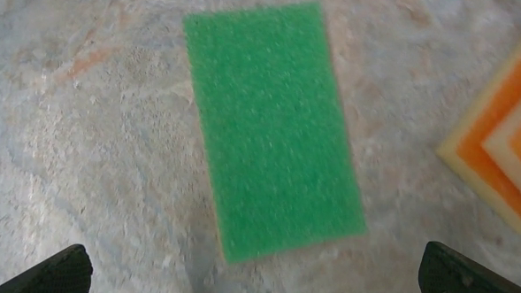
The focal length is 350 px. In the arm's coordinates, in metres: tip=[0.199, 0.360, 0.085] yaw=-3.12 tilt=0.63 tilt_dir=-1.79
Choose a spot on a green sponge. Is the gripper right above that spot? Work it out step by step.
Green sponge: at (283, 177)
Going straight down, the gripper lands at: (228, 232)
Error right in the image ≈ 0.028 m
Error up in the image ≈ 0.026 m
Image right, in the arm's axes = (cos(yaw), sin(yaw)) = (cos(-3.12), sin(-3.12)) = (-1.000, -0.022)
Image up, in the arm's axes = (-sin(yaw), cos(yaw)) = (0.022, -1.000)
Move = error right · image right + error up · image up = 0.028 · (-1.000, -0.022) + 0.026 · (0.022, -1.000) = (-0.027, -0.027) m
Goal = tip + move = (0.199, 0.360) + (-0.027, -0.027) = (0.172, 0.333) m
Distance to move = √((-0.027)² + (-0.027)²) = 0.038 m
Lined up (within 0.02 m)? 0.038 ≥ 0.02, so no
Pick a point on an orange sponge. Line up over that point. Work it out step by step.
Orange sponge: at (462, 150)
Going straight down, the gripper lands at: (228, 232)
Error right in the image ≈ 0.117 m
Error up in the image ≈ 0.039 m
Image right, in the arm's axes = (cos(yaw), sin(yaw)) = (cos(-3.12), sin(-3.12)) = (-1.000, -0.022)
Image up, in the arm's axes = (-sin(yaw), cos(yaw)) = (0.022, -1.000)
Move = error right · image right + error up · image up = 0.117 · (-1.000, -0.022) + 0.039 · (0.022, -1.000) = (-0.116, -0.042) m
Goal = tip + move = (0.199, 0.360) + (-0.116, -0.042) = (0.083, 0.318) m
Distance to move = √((-0.116)² + (-0.042)²) = 0.123 m
Already lined up (within 0.02 m)? 0.123 ≥ 0.02, so no
